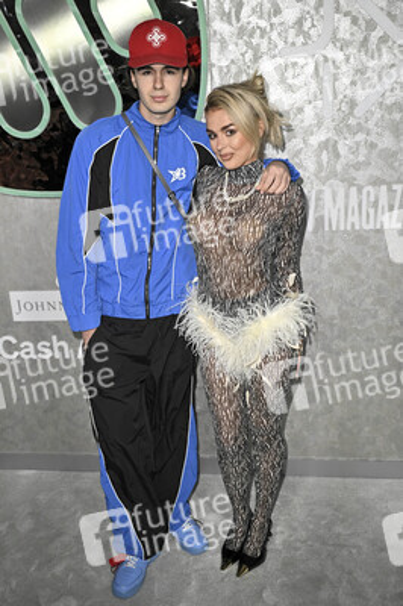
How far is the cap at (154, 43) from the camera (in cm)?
177.6
